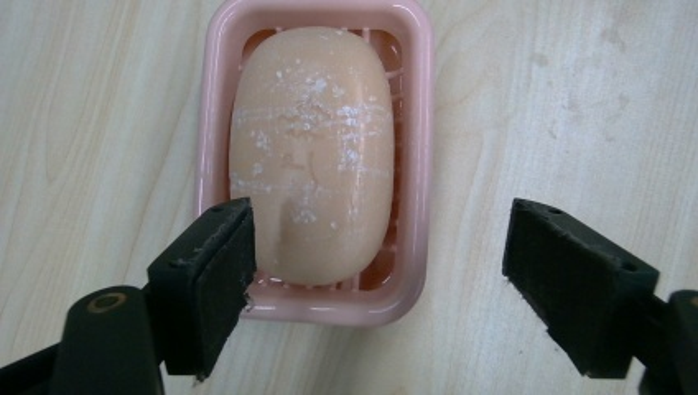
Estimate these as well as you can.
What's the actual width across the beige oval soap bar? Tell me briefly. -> About 5.6 cm across.
